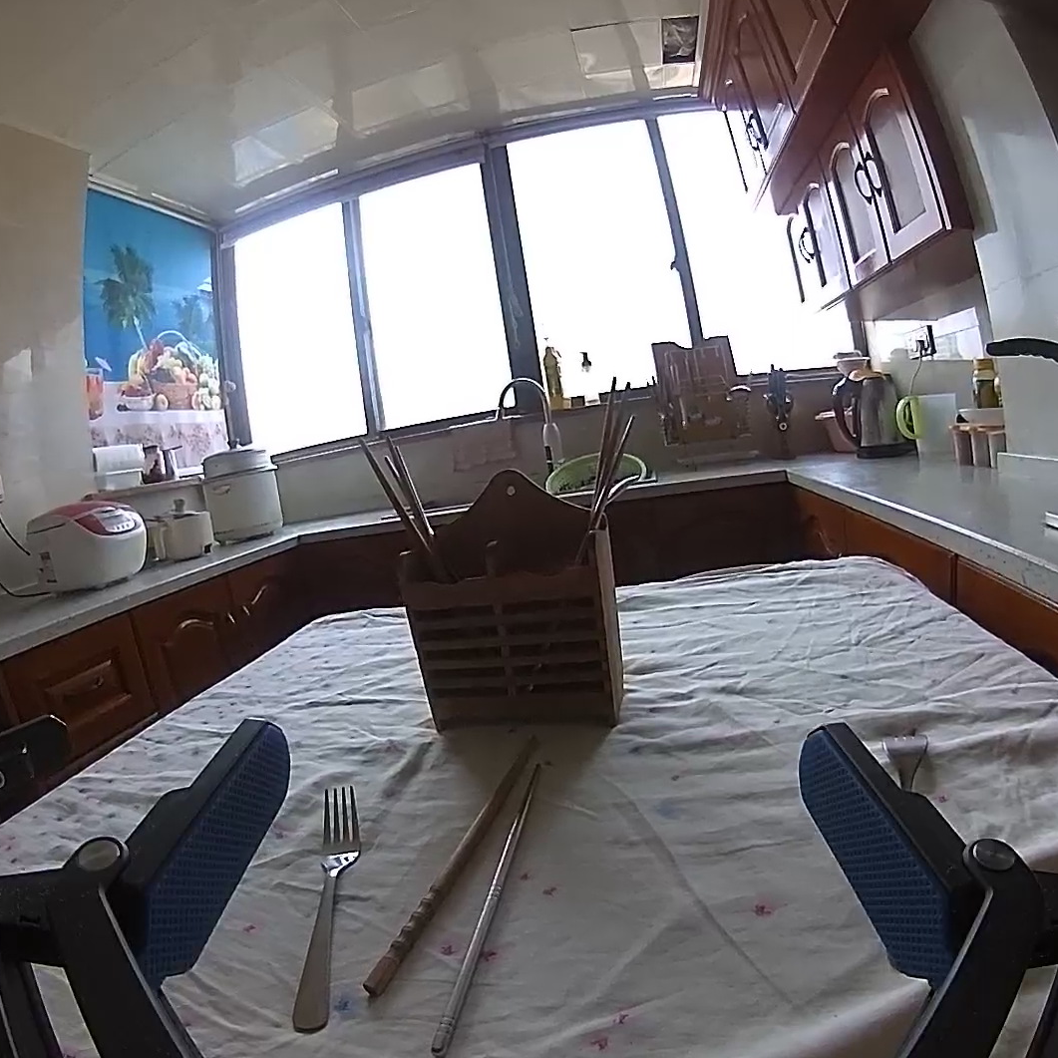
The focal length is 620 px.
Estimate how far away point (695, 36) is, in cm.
150.2
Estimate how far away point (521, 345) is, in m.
2.306
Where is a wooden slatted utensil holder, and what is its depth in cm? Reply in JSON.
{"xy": [514, 642], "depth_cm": 42.9}
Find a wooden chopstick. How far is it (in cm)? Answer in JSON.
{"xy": [475, 836], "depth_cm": 30.4}
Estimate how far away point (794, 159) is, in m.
1.397
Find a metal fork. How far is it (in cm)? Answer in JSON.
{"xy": [341, 827], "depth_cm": 32.5}
